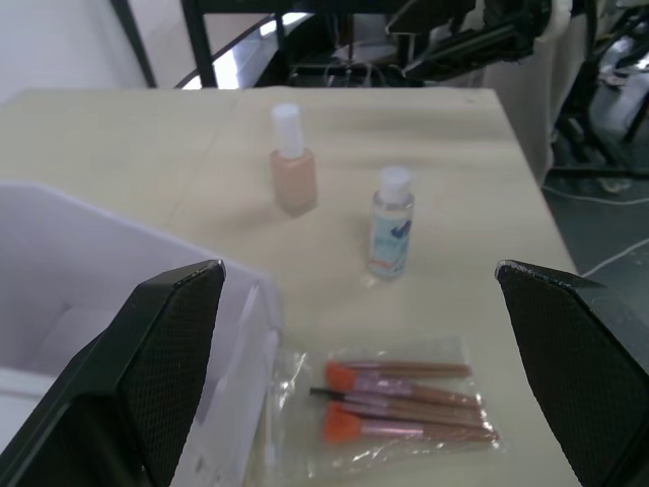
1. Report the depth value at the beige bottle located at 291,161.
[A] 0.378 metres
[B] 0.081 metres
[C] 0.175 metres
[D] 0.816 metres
A
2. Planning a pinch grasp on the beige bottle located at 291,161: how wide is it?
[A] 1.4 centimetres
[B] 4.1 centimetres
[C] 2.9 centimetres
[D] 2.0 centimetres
B
